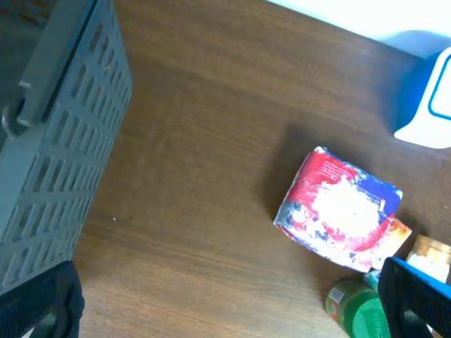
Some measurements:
the grey basket @ (15, 183) left or right of hand: Left.
fingertips to the grey basket @ (15, 183) along approach axis: 0.093 m.
